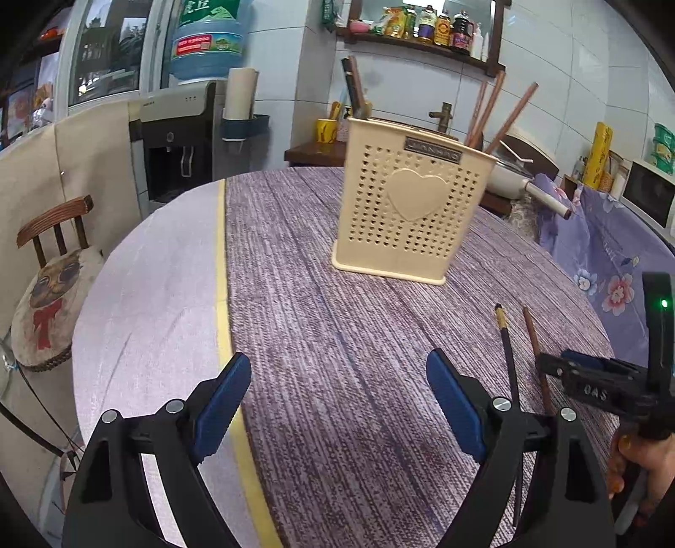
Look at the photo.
From the look of it, pixel (x=325, y=182) is 0.500m from the camera.
The distance between the lens and pixel (x=322, y=483) is 0.114m.
Pixel (x=519, y=185) is at a depth of 0.637m.
Relative to the camera, pixel (x=205, y=162) sits at a depth of 0.637m.
Of pixel (x=266, y=335) and pixel (x=402, y=426), the one in front from the camera's view is pixel (x=402, y=426).
